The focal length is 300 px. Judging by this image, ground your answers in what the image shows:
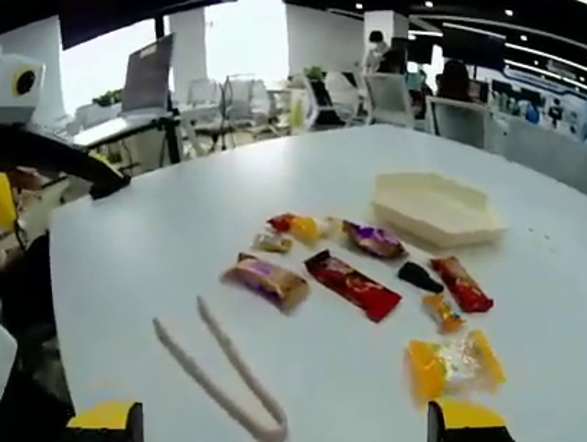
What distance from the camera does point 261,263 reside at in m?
0.289

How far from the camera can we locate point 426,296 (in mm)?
256

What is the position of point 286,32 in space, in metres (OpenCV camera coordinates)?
(-0.112, -3.526, 4.896)

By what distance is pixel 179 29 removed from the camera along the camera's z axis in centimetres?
389.8

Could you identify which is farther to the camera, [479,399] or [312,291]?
[312,291]

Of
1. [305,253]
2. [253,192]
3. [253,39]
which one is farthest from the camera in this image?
[253,39]

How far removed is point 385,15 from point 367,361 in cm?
661.8

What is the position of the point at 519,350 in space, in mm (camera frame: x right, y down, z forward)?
(202, 105, 196)

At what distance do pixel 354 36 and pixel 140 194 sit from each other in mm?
6569

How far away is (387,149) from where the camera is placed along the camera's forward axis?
783 millimetres

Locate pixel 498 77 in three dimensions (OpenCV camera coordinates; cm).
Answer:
(442.8, -332.6, 504.3)

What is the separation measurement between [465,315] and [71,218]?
60.8 cm

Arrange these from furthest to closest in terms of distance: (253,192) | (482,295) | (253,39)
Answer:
(253,39)
(253,192)
(482,295)

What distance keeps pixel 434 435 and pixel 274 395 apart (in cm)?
13.2

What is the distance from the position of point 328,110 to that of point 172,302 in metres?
2.441

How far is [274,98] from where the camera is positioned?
14.394 feet

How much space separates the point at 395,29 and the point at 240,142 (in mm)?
4054

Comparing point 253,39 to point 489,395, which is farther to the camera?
point 253,39

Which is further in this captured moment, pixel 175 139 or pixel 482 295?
pixel 175 139

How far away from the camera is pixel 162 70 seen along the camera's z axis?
2.379 feet

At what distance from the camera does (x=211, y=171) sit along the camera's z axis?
0.616m

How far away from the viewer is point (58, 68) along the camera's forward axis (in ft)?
9.208

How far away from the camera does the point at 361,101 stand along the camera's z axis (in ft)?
10.431
